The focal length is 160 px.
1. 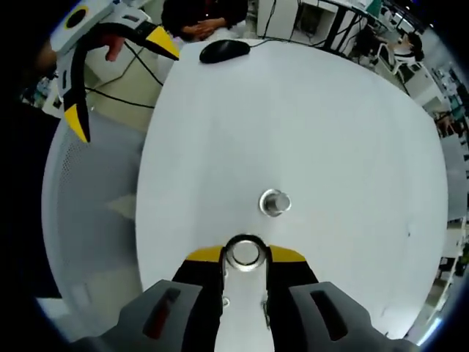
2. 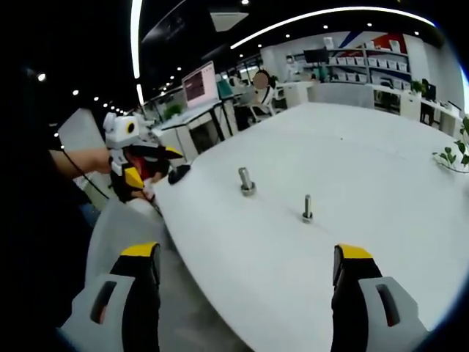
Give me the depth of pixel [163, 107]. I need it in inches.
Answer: about 156.6 in
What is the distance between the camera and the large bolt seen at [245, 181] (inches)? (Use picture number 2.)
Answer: about 13.7 in
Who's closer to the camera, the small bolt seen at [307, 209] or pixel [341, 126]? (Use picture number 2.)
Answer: the small bolt seen at [307, 209]
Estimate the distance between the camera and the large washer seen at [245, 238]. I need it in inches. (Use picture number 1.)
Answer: about 5.0 in
